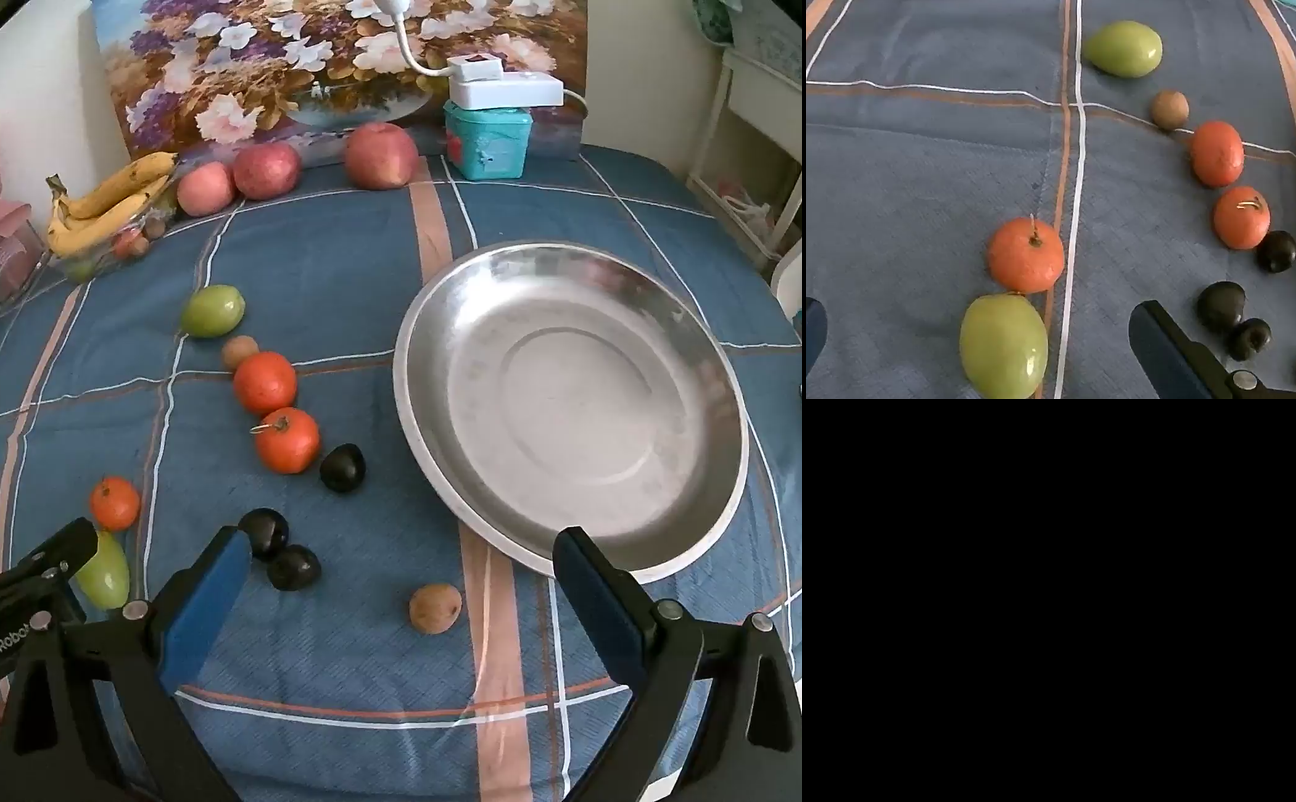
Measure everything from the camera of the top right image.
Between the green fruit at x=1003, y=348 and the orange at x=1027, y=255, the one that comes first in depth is the green fruit.
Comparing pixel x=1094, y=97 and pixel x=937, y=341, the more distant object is pixel x=1094, y=97.
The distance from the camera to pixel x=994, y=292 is 175 millimeters.
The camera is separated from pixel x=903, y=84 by 215 millimeters.
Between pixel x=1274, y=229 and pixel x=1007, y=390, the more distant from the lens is pixel x=1274, y=229.
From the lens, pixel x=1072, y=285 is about 182 millimeters away.
